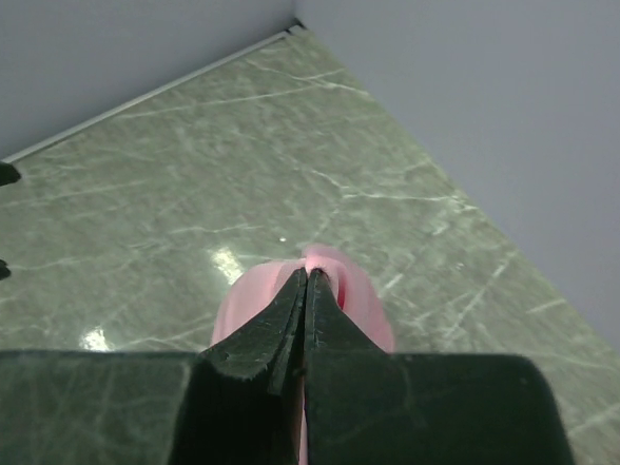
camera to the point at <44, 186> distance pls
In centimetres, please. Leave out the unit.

61

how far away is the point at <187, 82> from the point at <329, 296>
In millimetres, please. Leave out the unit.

674

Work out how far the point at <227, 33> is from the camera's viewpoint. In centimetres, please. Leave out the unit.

73

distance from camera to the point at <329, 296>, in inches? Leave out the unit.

4

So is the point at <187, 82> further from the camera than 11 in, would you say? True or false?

True.

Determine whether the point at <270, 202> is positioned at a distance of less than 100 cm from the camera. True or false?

True.

